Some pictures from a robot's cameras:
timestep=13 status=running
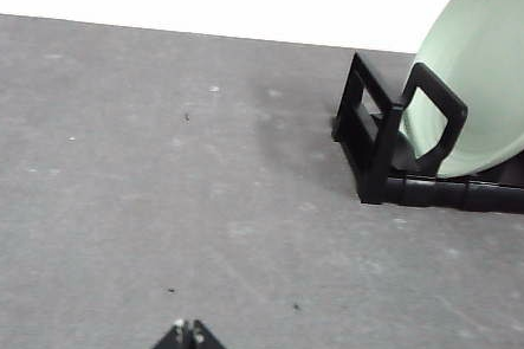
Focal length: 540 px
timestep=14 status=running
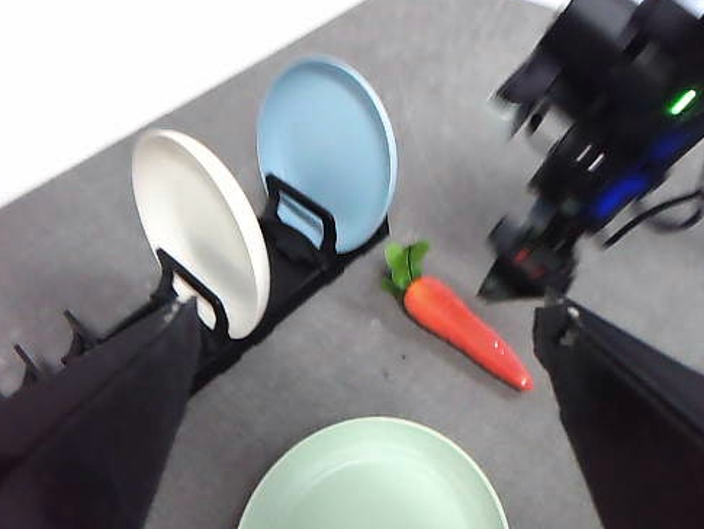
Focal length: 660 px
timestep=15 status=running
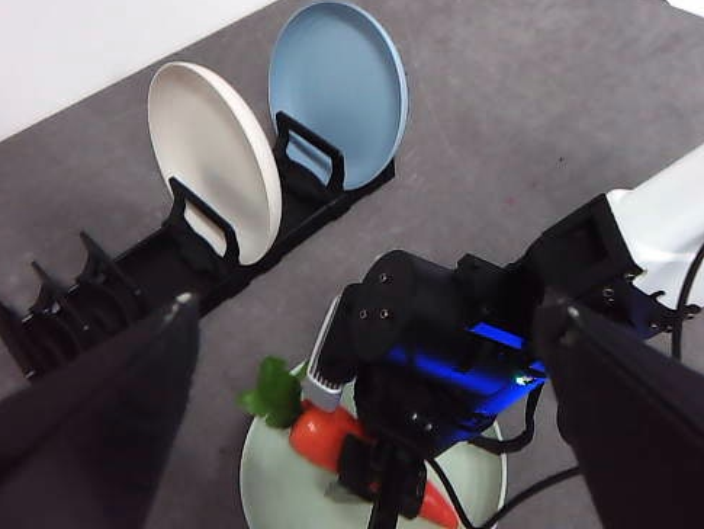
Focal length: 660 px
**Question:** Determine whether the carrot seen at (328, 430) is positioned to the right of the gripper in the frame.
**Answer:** no

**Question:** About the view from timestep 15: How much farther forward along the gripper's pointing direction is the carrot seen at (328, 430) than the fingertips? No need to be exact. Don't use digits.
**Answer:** twenty-four centimetres

